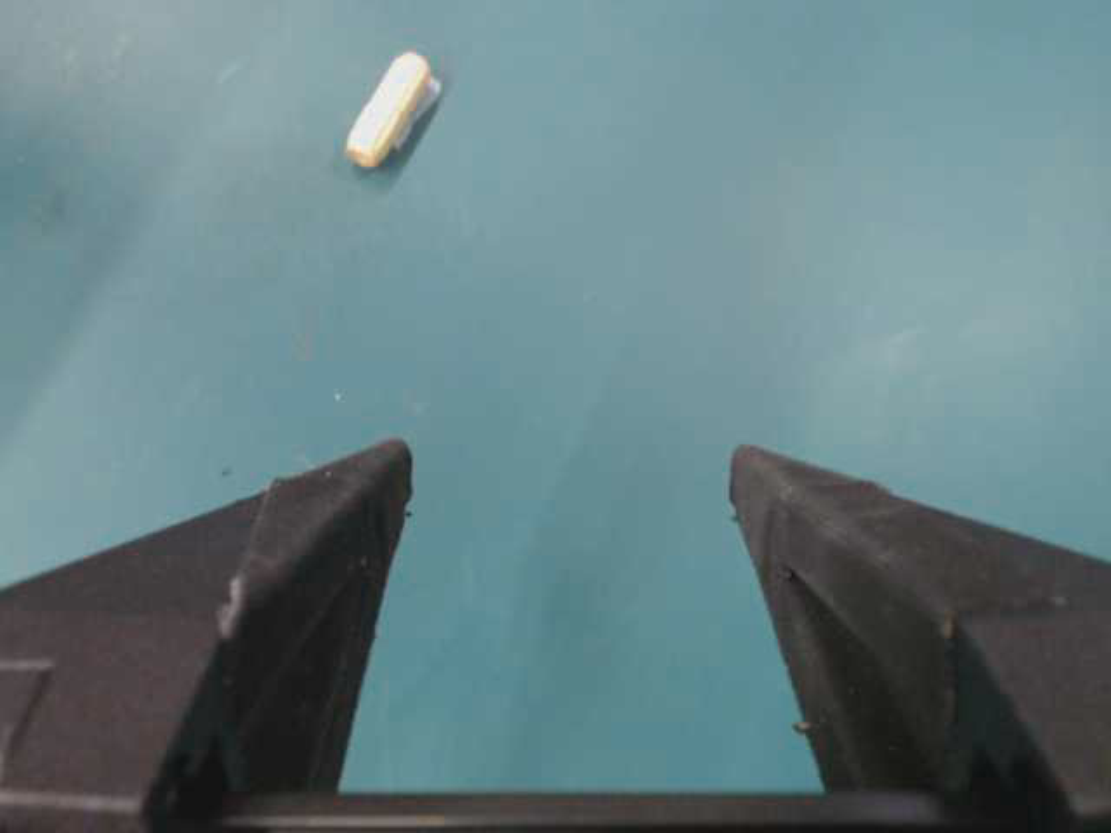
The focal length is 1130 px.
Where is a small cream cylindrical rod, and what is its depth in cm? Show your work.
Location: (391, 108)
Endpoints: (360, 166), (427, 61)
Apparent span = √((427 - 360)² + (166 - 61)²) = 125 px
Actual span ≈ 2.5 cm
Distance = focal length · actual span / apparent span = 1130 · 2.5 / 125 = 22.6 cm
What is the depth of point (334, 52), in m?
0.223
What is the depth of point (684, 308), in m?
0.226
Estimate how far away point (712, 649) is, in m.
0.212
